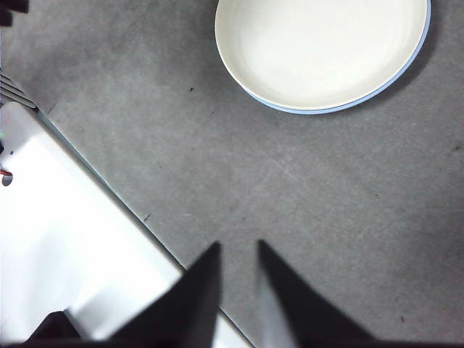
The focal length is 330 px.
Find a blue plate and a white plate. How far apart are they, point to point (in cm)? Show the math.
Blue plate: pixel (407, 67), depth ~ 29.0 cm
White plate: pixel (319, 47), depth ~ 34.1 cm
Difference across the image ~ 7.5 cm
Depth difference = 34.1 - 29.0 = 5.1 cm
Distance = sqrt(difference across the image**2 + depth difference**2) = sqrt(7.5**2 + 5.1**2) = 9.1 cm
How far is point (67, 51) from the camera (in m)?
0.46
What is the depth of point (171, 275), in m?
0.34
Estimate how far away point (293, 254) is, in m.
0.31
